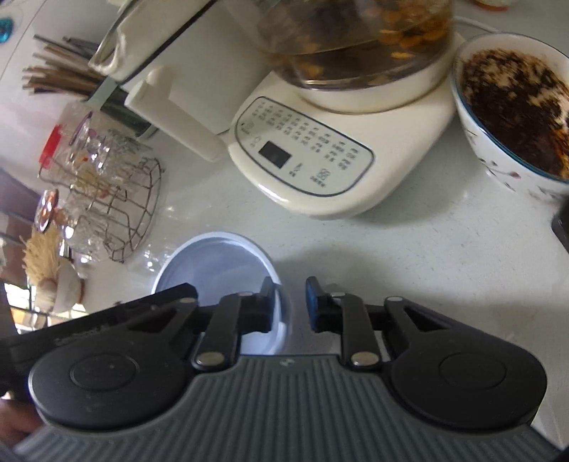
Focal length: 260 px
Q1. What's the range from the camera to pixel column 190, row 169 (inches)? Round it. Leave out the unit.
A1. 12

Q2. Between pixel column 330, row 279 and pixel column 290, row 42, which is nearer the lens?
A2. pixel column 290, row 42

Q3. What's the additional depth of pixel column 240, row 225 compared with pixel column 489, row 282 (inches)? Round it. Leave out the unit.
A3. 4

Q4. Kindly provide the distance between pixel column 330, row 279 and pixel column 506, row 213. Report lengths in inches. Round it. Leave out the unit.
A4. 5

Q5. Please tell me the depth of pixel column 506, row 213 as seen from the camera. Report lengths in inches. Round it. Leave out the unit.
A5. 5

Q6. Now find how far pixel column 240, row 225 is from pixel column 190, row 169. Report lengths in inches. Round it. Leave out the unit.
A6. 5

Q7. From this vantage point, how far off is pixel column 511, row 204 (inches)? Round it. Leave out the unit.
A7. 5

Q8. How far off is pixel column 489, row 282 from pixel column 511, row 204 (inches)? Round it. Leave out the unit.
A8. 2

